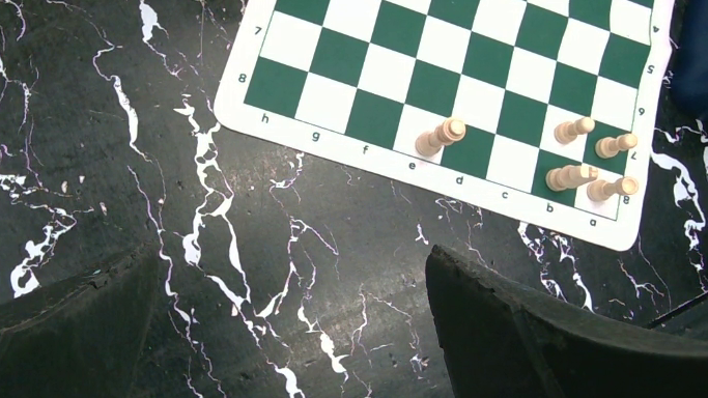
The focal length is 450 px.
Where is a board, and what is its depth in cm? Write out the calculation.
Pixel: (502, 36)
Endpoints: (241, 24), (659, 99)
Span in the image = √((659 - 241)² + (99 - 24)²) = 425 px
Physical span ≈ 33.7 cm
Depth = focal length × physical span / span in the image = 450 × 33.7 / 425 = 35.7 cm
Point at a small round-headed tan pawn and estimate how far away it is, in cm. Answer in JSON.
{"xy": [569, 130], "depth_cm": 33.5}
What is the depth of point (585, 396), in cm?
6.8
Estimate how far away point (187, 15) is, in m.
0.315
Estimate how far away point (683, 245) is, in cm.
34.8
